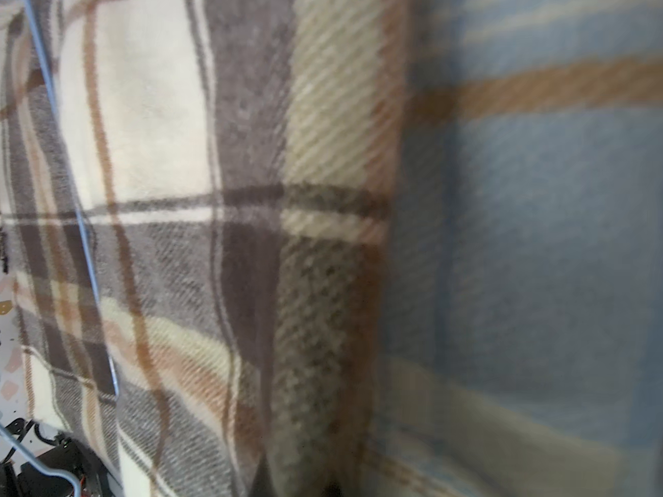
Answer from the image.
1. Which is nearer in depth, the surface at (343, 479) or the surface at (199, 374)?
The surface at (343, 479).
2. Give the depth of the surface at (78, 41) relative to the camera.
10.9 cm.
3. Guess how far the surface at (654, 72) is from the lens.
5.0 cm.
